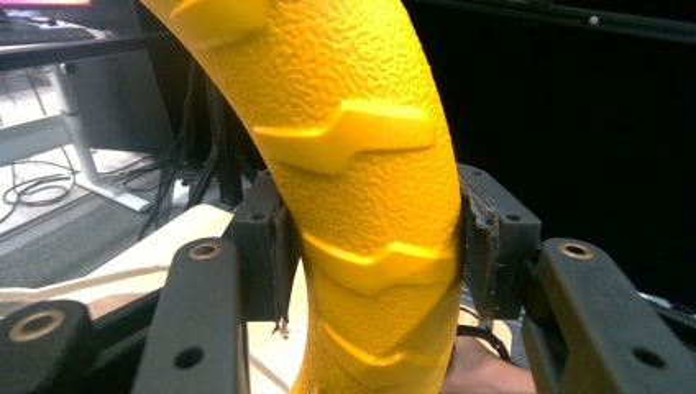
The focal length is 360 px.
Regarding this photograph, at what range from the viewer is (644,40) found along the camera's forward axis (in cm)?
83.1

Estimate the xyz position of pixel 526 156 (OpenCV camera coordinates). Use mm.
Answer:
(526, -120, 1050)

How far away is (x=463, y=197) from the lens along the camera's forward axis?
93 mm

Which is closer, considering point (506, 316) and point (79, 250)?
point (506, 316)

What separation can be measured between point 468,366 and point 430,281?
36.3 centimetres

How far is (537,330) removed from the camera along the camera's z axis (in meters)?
0.074

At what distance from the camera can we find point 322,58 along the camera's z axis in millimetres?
67

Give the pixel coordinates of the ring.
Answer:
(361, 189)

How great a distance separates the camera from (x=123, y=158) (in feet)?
6.859

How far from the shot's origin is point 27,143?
154.3cm

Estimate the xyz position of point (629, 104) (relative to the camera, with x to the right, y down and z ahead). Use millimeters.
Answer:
(710, -235, 892)

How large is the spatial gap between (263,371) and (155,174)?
6.167 ft

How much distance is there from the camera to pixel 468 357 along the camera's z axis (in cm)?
39.6

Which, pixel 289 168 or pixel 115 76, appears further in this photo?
pixel 115 76

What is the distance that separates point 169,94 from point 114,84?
0.912ft

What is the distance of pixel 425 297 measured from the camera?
87 mm

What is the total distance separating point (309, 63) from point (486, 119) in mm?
1085

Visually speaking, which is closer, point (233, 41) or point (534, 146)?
point (233, 41)
